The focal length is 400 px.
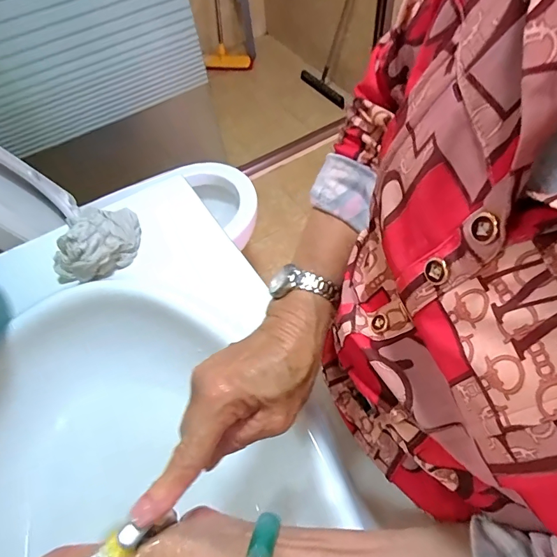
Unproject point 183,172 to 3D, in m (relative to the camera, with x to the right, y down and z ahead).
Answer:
(-0.274, -0.305, 1.156)

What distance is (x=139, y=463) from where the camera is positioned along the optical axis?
0.456 m

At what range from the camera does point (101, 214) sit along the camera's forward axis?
503 mm

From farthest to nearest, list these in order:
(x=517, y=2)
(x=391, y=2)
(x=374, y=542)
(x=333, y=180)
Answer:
(x=391, y=2)
(x=333, y=180)
(x=374, y=542)
(x=517, y=2)

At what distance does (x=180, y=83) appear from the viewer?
130.2 centimetres

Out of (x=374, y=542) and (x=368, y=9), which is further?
(x=368, y=9)

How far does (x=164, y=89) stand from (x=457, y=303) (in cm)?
134.5

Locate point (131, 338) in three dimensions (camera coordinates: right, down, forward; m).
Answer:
(-0.173, 0.071, 0.475)

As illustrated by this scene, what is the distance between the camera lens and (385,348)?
24.5 cm

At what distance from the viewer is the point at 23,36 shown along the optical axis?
0.957 meters

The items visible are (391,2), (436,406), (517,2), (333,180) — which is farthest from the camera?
(391,2)

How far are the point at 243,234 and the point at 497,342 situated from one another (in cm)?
91.1

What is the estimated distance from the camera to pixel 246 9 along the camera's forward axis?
82.96 inches

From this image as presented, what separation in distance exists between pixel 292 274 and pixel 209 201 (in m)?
0.968

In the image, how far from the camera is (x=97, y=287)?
1.546ft

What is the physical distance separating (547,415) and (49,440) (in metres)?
0.473

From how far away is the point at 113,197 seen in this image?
1096 mm

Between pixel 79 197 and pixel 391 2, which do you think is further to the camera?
pixel 79 197

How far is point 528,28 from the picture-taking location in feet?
0.410

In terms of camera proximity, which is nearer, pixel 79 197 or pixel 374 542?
pixel 374 542

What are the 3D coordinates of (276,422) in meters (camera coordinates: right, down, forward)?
(-0.001, 0.091, 0.254)

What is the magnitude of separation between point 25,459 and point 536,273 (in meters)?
0.491

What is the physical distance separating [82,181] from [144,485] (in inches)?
80.99
